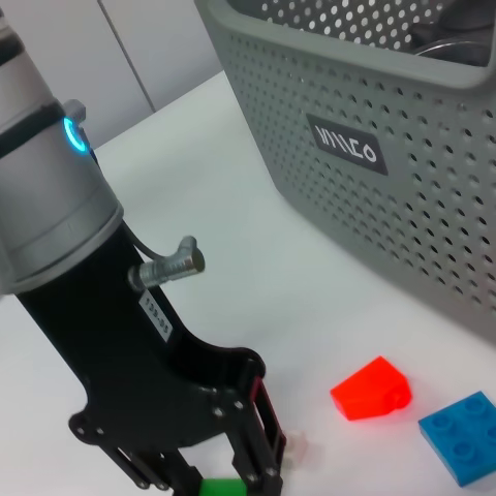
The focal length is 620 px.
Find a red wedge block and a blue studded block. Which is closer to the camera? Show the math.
Red wedge block: pixel (371, 388), depth ≈ 29.4 cm
Blue studded block: pixel (460, 435), depth ≈ 26.5 cm
Depths: 26.5 < 29.4
Closer to the camera: blue studded block
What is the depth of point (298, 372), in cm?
33.7
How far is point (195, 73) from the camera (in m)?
0.706
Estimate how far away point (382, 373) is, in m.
0.296
